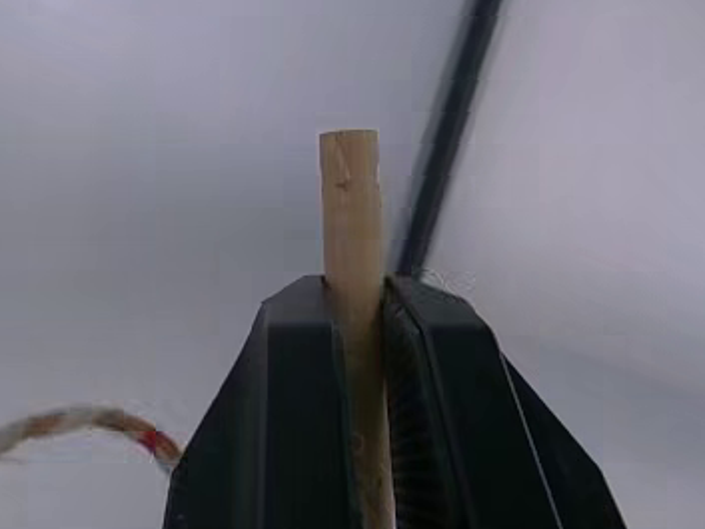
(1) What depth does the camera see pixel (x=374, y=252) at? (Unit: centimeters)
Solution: around 10.0 centimeters
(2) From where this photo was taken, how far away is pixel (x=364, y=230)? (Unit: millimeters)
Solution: around 100 millimeters
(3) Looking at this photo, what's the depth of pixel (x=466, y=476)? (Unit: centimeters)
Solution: around 6.6 centimeters
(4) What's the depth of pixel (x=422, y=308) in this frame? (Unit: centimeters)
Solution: around 8.6 centimeters
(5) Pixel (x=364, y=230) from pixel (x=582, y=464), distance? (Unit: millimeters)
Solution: around 41 millimeters
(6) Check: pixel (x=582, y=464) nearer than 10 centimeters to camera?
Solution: yep
